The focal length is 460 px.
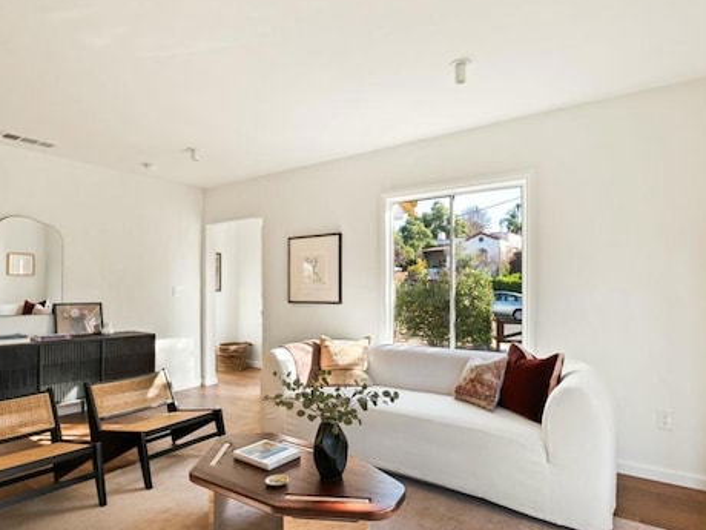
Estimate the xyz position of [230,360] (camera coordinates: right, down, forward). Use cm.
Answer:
(-185, 146, 700)

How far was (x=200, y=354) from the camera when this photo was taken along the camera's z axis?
19.5 feet

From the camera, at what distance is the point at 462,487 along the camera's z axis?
263 centimetres

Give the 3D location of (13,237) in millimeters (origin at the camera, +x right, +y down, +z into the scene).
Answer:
(-3188, -251, 4443)

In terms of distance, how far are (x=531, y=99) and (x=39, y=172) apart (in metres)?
4.55

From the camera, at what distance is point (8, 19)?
2.31m

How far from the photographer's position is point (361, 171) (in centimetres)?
456

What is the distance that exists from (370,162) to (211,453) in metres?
3.00

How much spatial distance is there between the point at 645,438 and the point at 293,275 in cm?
348

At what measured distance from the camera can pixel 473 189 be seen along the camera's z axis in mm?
3850

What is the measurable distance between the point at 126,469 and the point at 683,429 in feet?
12.1

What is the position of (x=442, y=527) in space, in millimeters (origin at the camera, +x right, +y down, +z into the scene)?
(466, 1360, 2320)

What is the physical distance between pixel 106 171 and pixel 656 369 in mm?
5430

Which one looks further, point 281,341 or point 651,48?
point 281,341

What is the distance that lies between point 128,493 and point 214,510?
0.83 m

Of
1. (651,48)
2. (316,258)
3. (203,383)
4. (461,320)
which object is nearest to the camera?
(651,48)

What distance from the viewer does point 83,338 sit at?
451 centimetres

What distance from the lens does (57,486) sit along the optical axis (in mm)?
2483

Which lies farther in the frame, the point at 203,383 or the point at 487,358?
the point at 203,383

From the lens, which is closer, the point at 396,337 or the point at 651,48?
the point at 651,48

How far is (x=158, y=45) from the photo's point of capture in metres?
2.54

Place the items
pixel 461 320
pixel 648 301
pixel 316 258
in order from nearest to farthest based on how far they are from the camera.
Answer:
1. pixel 648 301
2. pixel 461 320
3. pixel 316 258

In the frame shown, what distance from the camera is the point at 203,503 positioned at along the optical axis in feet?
8.67
